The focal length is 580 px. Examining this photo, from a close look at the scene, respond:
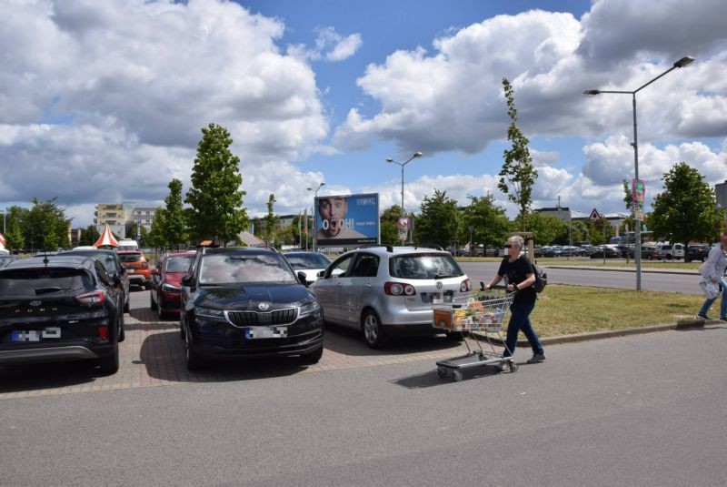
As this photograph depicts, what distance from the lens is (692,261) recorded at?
163 feet

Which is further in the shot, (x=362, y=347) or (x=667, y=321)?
(x=667, y=321)

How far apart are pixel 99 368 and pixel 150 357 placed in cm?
94

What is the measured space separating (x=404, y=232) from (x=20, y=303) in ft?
95.8

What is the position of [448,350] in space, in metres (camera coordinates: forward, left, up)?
(9.22, -1.34, -1.68)

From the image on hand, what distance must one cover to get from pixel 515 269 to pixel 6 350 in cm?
618

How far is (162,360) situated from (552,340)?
20.1 ft

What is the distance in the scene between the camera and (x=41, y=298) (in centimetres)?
689

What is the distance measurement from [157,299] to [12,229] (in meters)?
75.0

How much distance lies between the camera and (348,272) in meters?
10.2

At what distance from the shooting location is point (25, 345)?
673 centimetres

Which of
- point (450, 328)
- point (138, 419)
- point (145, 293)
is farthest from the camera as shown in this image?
point (145, 293)

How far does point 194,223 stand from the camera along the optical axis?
37812 mm

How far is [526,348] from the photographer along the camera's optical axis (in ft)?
30.3

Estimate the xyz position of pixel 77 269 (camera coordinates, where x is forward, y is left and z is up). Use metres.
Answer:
(7.46, 3.66, -0.34)

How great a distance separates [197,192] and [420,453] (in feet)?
114

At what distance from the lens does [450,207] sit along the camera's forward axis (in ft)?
234

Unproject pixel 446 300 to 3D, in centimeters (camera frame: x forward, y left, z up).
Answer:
(869, -124, -85)

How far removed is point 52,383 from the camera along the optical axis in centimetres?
725

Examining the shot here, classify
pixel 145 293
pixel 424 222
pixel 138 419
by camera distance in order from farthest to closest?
pixel 424 222, pixel 145 293, pixel 138 419

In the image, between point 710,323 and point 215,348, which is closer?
point 215,348

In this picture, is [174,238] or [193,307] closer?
[193,307]

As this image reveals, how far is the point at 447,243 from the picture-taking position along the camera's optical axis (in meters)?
74.2
